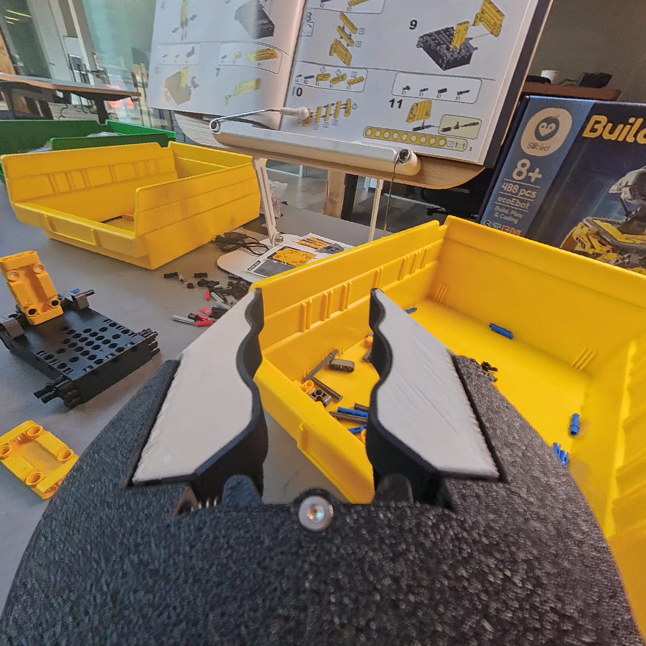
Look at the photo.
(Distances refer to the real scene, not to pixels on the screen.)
Straight-line distance, pixel 15,338 to pixel 287,605: twelve inches.
Taking depth into account, pixel 15,44 and pixel 33,200 are two hundred seventy-seven inches apart.
Pixel 15,338 appears at a camera distance of nine inches.
From the camera's viewpoint, the closer of pixel 287,605 and pixel 15,44 is pixel 287,605.
Measured from the camera, pixel 33,200 is fifteen inches away.
Comparing how far pixel 470,73 and pixel 89,236 are from the camera, the farther is pixel 89,236.
A straight line from pixel 89,236 to pixel 442,455 would be seventeen inches long.
